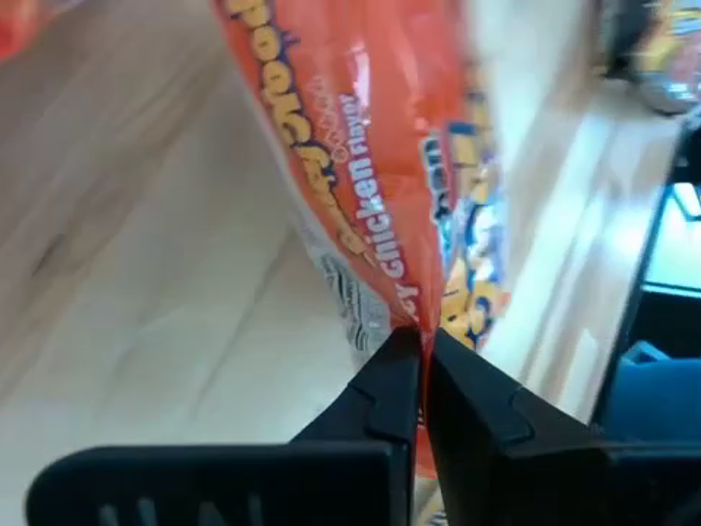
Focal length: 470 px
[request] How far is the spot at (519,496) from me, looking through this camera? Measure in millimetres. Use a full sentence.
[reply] The depth of the spot at (519,496) is 52 mm.
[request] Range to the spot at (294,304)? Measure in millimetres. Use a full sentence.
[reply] From where the picture was taken, the spot at (294,304) is about 160 mm away.
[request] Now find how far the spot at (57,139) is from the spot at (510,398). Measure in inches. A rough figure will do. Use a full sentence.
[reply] Taking depth into account, the spot at (510,398) and the spot at (57,139) are 4 in apart.
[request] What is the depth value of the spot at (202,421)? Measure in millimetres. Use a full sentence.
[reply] The spot at (202,421) lies at roughly 142 mm from the camera.
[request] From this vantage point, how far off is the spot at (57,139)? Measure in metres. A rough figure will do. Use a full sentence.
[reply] The spot at (57,139) lies at roughly 0.11 m from the camera.
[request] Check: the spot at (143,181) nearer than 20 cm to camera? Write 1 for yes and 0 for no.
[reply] 1
